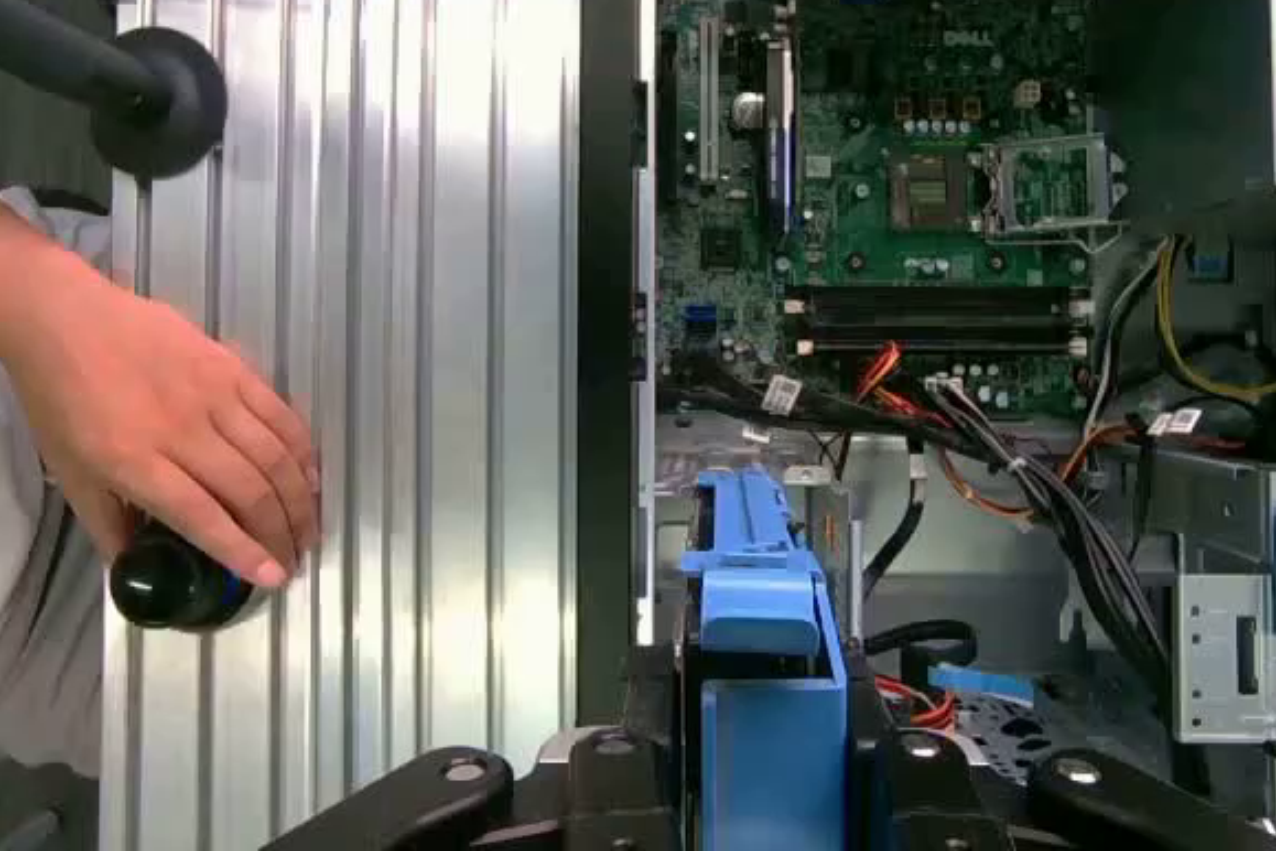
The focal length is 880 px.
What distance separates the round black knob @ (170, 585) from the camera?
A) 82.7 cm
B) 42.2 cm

B)

